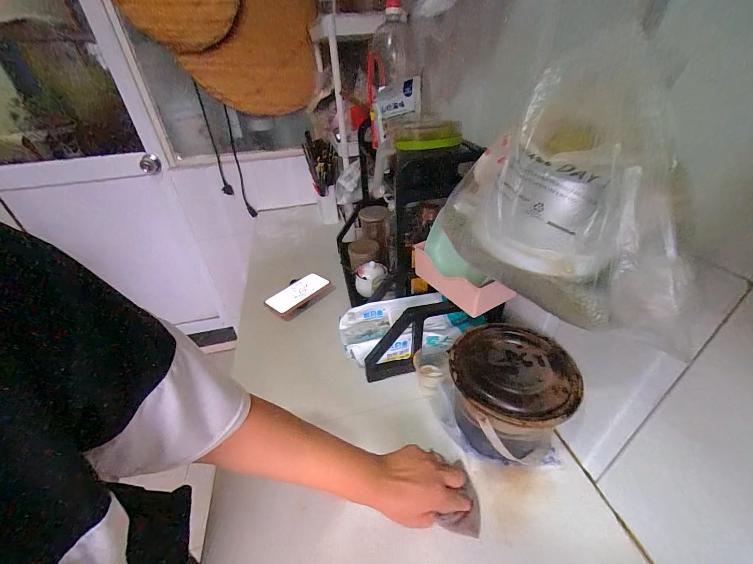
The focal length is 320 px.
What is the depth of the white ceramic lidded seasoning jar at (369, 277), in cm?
78.8
